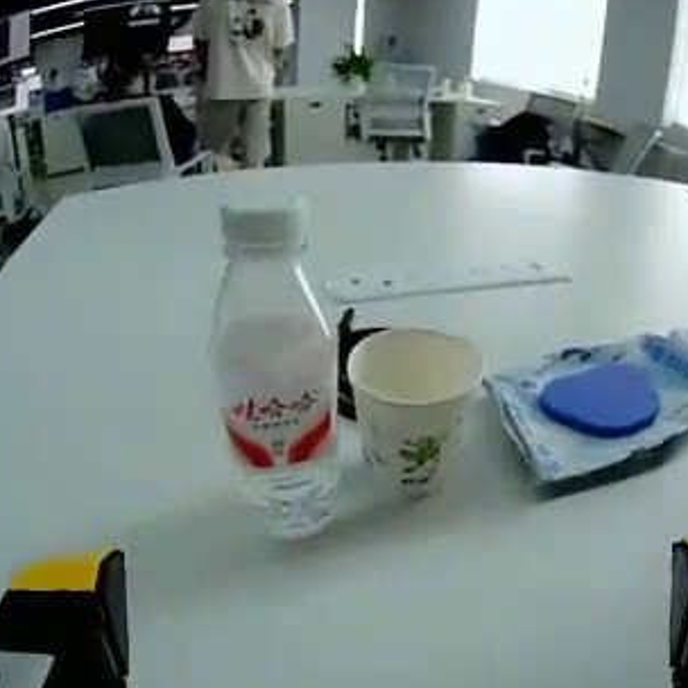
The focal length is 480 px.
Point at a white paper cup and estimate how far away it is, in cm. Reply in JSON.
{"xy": [415, 379], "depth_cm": 26.3}
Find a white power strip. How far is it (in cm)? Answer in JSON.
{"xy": [354, 288], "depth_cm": 48.8}
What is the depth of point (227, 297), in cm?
17.4
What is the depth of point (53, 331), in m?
0.392
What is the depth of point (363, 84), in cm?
297.7
